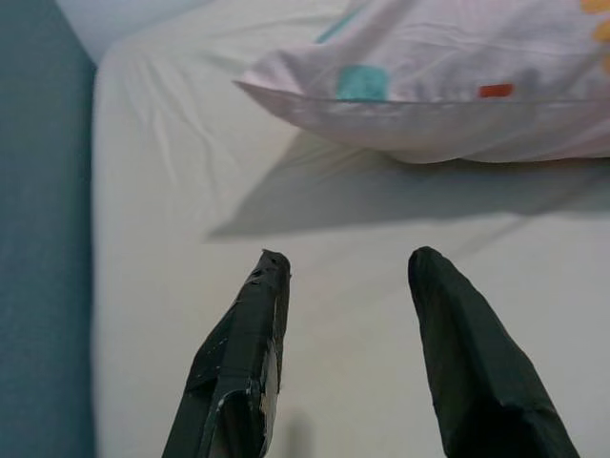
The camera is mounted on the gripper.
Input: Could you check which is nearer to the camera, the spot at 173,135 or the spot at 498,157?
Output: spot at 498,157
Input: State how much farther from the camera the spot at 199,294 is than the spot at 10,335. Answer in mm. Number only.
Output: 56
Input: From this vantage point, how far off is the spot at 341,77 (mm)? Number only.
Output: 223
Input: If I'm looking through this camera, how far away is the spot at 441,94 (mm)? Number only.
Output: 219
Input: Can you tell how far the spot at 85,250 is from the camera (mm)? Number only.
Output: 369
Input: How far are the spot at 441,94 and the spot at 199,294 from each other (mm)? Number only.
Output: 213
